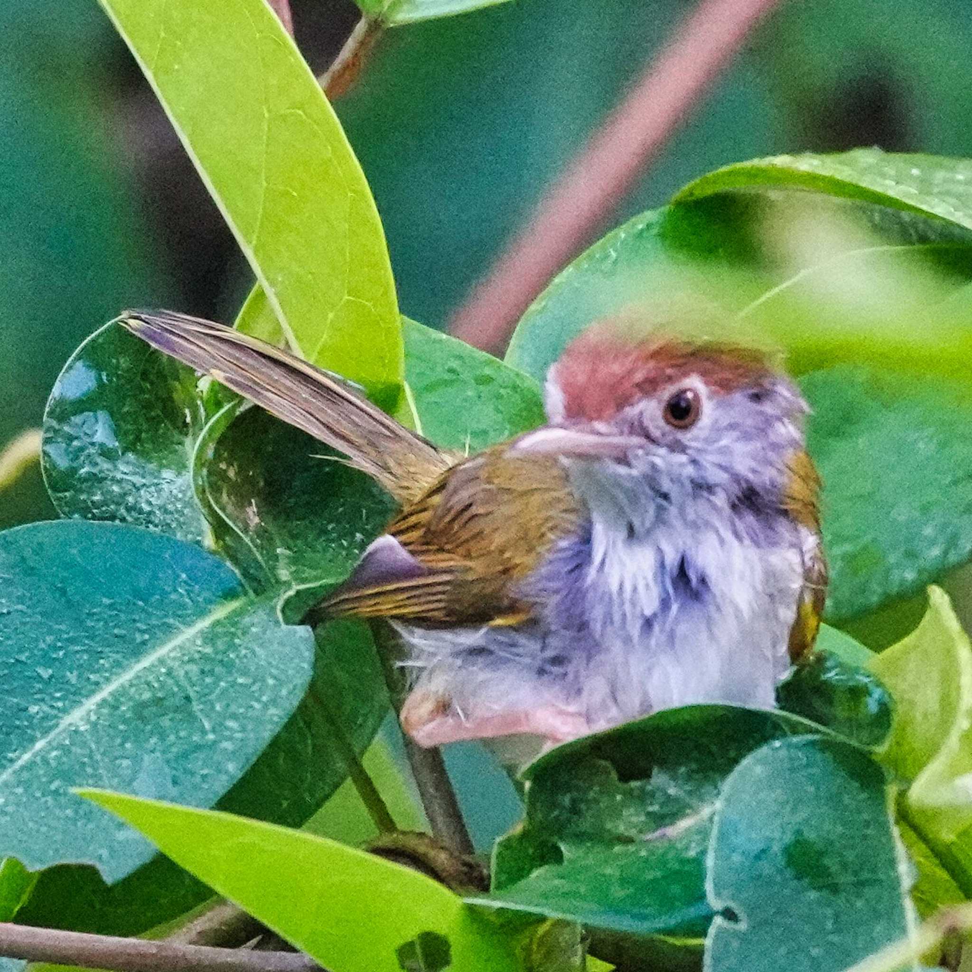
1. What distance is the spot at x=752, y=476 from the camera at (mm)? Tell me briefly.
The camera is 214 mm from the spot at x=752, y=476.
2. Range to the small bird located at x=572, y=535 (mm)? Tell me briefly.
The camera is 211 mm from the small bird located at x=572, y=535.
3. What's the camera's distance to the spot at x=661, y=808 (mm)? Tell me briefly.
Looks like 167 mm.
4. The spot at x=911, y=524 is how far from the camera (mm)? Tell me briefly.
217 mm.
5. Along the viewing direction, how far away is the spot at x=773, y=245 (mm)? Tell me briefly.
234 mm or so.
6. Quick check: how far is the small bird located at x=572, y=535 from the spot at x=911, y=524 (mm)? Tell me briefly.
Roughly 38 mm in a straight line.
